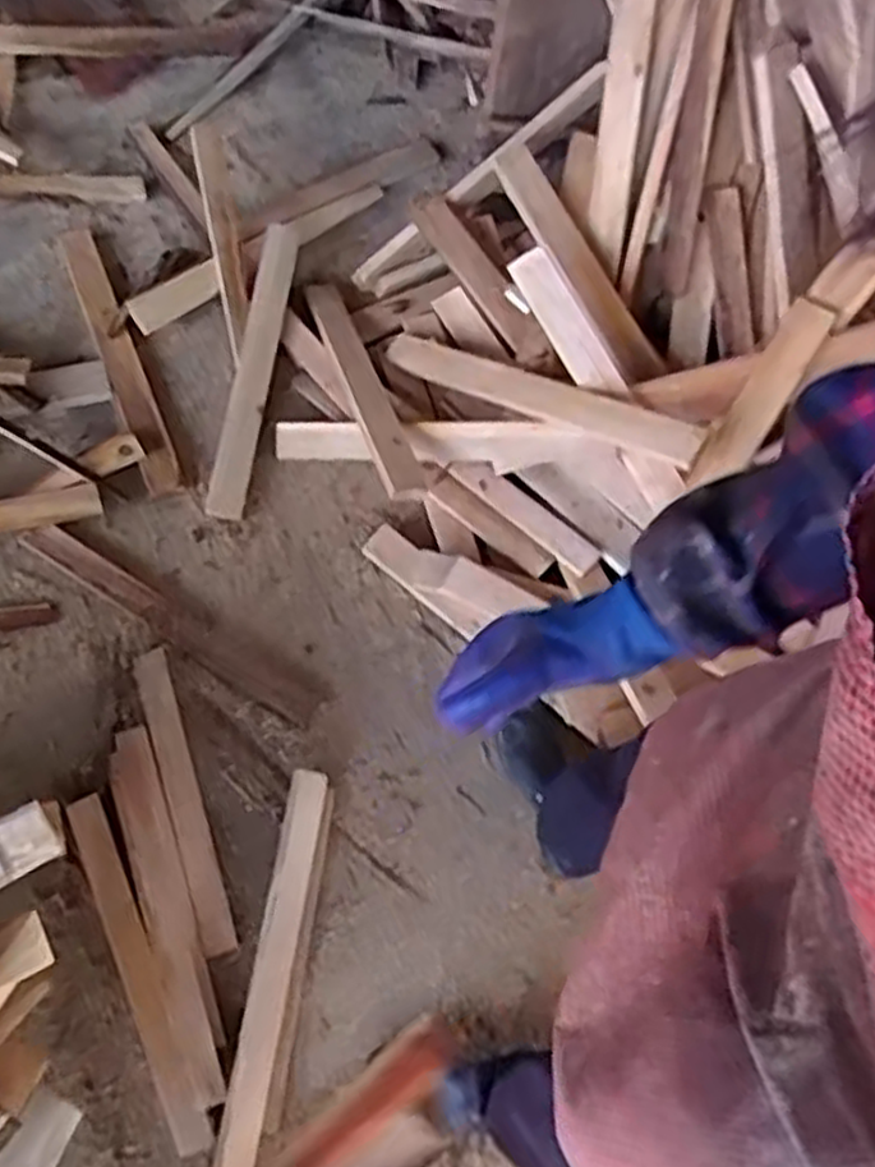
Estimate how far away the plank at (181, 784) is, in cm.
118.8
